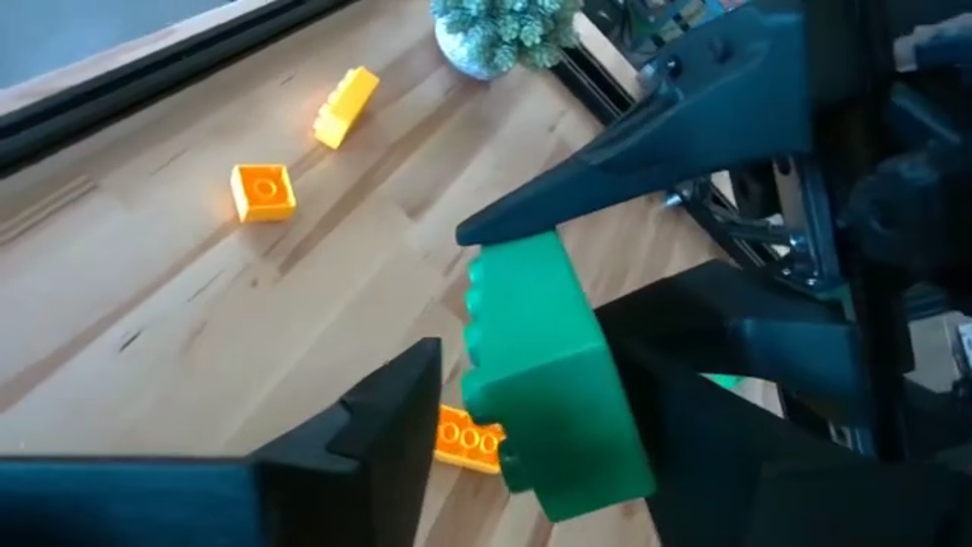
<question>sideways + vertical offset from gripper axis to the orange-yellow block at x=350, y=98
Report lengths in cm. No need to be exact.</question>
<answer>12 cm left, 6 cm up</answer>
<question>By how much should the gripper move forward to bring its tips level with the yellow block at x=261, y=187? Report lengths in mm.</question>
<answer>approx. 235 mm</answer>
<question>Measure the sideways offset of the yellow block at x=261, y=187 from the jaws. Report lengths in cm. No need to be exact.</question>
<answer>17 cm left</answer>
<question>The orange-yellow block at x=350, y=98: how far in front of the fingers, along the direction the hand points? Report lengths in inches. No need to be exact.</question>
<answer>approx. 13 in</answer>
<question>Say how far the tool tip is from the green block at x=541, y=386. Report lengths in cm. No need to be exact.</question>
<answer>approx. 3 cm</answer>
